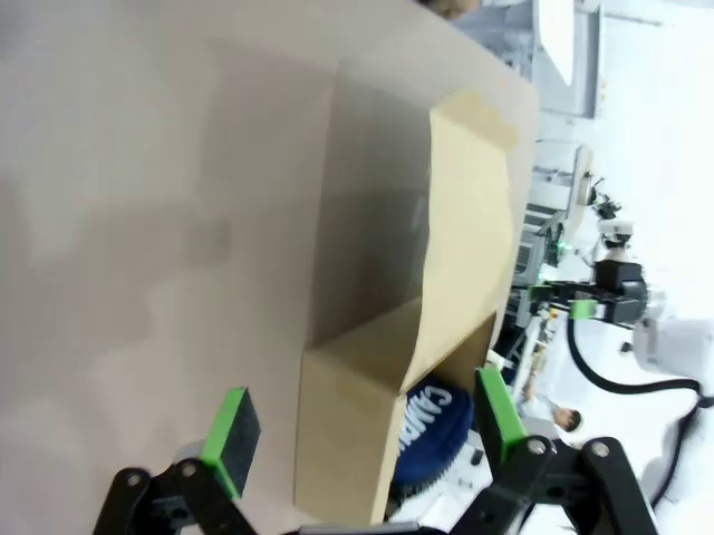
Q: I need to know: is the surface at (703, 243) nearer the camera than the surface at (359, 392) is?
A: no
Q: Less than 0.17 metres between the lens and the surface at (351, 368)?
A: no
Q: Quick sanity check: the surface at (500, 175) more than 0.6 metres out from the camera?
A: no
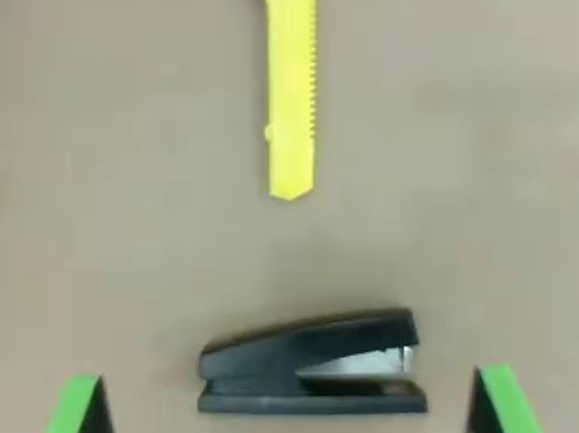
Q: Less than 0.46 metres between the lens and the surface at (574, 308)?
A: yes
Q: Quick sanity check: the surface at (80, 91) more than 0.2 metres out from the camera?
A: yes
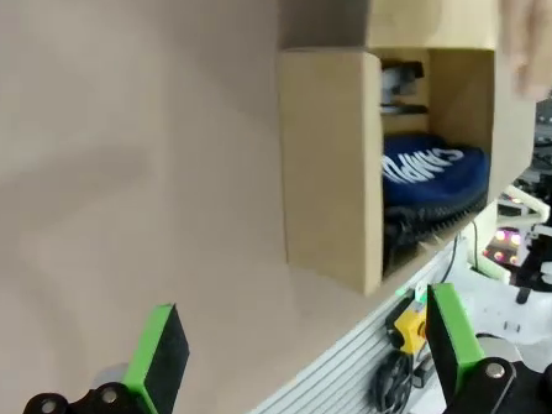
Q: Less than 0.3 metres between the lens and the surface at (4, 167)?
A: yes
Q: Quick sanity check: the surface at (142, 29) more than 0.2 metres out from the camera?
A: yes
